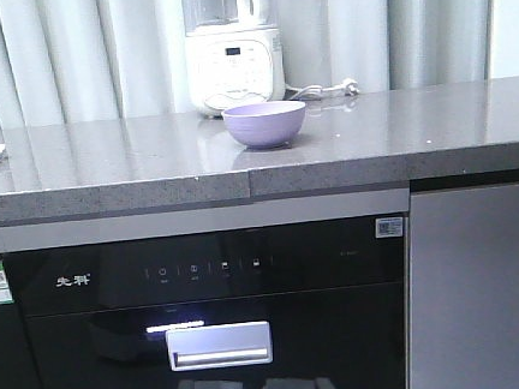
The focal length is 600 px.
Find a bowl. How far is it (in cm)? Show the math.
Position in the image: (264, 123)
Edges: (225, 124), (302, 124)
Size in pixels = 302 − 225 = 77 px
Real size ≈ 11.9 cm
Depth = focal length × real size / size in pixels = 600 × 11.9 / 77 = 92.7 cm
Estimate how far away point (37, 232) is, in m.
0.870
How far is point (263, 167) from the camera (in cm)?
83.2
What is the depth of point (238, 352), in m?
0.957
